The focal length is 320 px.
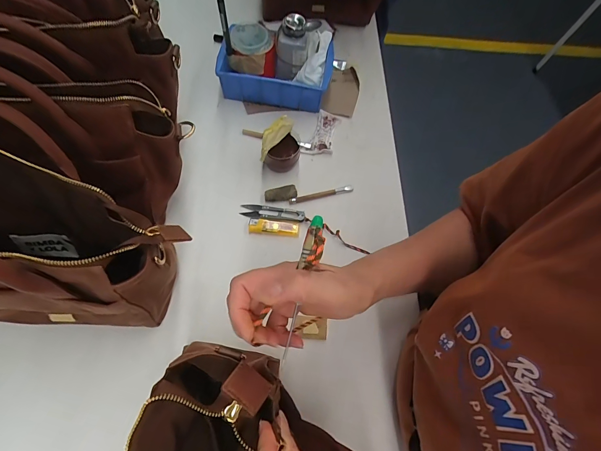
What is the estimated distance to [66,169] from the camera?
31.9cm

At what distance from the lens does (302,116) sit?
589 mm

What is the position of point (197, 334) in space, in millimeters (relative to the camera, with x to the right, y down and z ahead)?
(-154, 163, 472)

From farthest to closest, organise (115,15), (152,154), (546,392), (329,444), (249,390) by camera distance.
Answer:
1. (115,15)
2. (152,154)
3. (329,444)
4. (249,390)
5. (546,392)

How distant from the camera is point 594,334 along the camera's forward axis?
0.173 meters

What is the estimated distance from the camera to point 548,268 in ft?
0.671

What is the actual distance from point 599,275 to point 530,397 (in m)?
0.083

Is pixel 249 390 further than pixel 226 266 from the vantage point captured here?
No

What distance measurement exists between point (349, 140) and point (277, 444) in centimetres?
50.2

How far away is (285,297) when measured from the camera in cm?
21.7

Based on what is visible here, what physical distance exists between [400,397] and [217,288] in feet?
0.956

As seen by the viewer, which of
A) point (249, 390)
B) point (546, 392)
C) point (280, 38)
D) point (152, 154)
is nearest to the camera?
point (546, 392)

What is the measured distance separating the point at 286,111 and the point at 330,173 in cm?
14.4

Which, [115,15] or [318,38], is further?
[318,38]

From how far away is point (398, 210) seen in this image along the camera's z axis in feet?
1.720

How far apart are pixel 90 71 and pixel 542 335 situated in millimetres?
511

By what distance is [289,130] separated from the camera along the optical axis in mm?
516

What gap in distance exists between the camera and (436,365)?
0.902 feet

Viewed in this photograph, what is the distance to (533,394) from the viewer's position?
7.58 inches

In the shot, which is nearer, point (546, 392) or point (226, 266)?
point (546, 392)

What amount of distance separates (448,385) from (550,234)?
0.142 meters

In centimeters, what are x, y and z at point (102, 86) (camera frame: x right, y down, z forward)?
(-22.0, -15.4, 35.2)

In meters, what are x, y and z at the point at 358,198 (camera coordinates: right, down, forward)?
(0.098, -0.046, 0.537)
